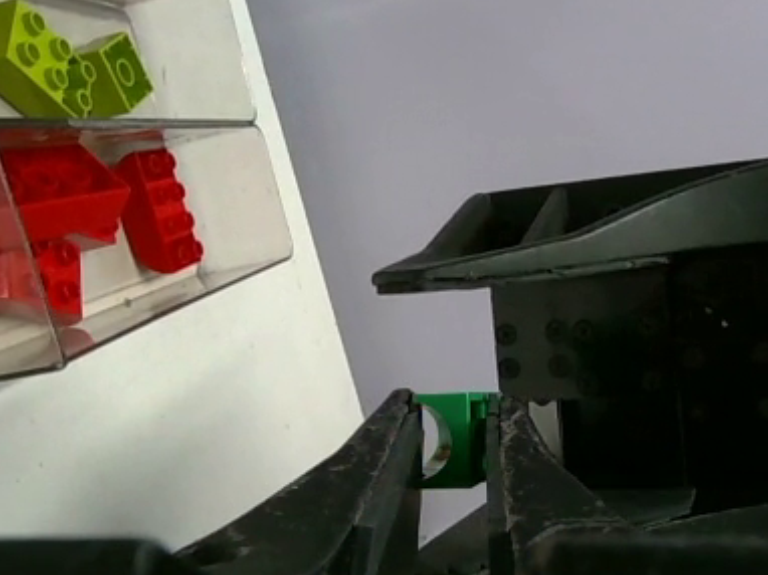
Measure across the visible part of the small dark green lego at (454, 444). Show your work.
Physical span: about 1.7 cm
Endpoints: (454, 393), (454, 487)
Span in pixels = 487 - 393 = 94 px
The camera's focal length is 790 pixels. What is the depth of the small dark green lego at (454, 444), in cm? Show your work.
Depth = focal length * physical span / span in pixels = 790 * 1.7 / 94 = 14.3 cm
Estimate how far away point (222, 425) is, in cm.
46.4
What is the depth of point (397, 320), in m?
0.733
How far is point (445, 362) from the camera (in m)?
0.739
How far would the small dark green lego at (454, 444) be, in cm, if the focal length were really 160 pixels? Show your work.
Depth = focal length * physical span / span in pixels = 160 * 1.7 / 94 = 2.9 cm
